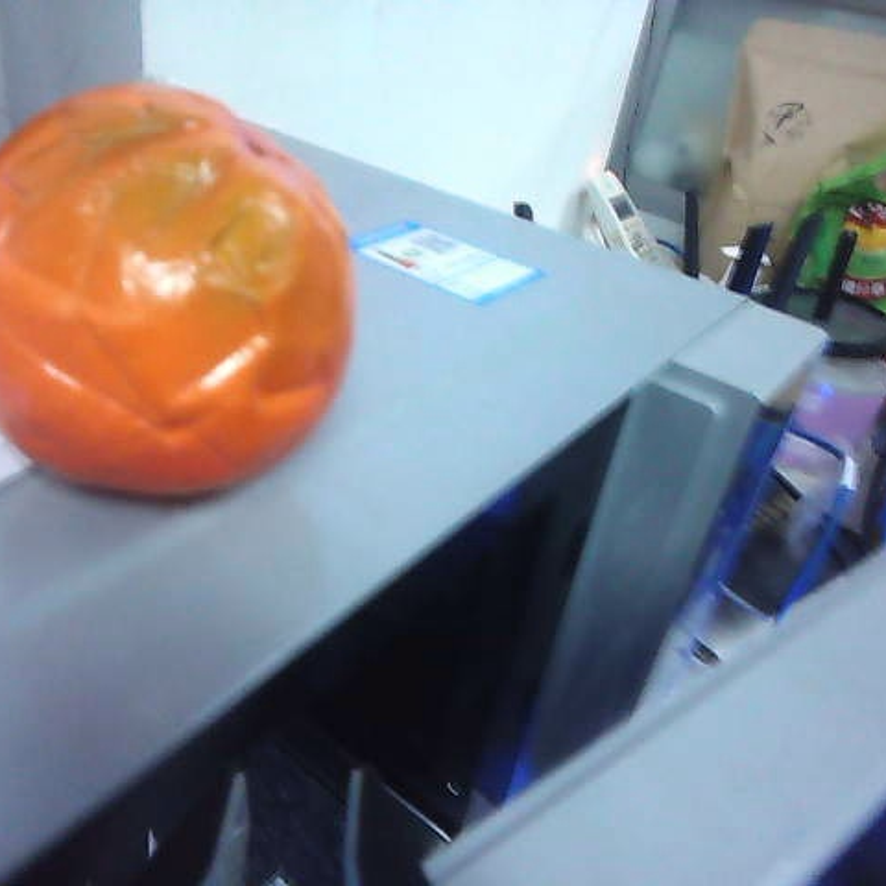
Say the depth of the glossy orange. Measure in m.
Approximately 0.135 m.
am I lined up on the glossy orange to within 0.023 m
(yes/no)
No.
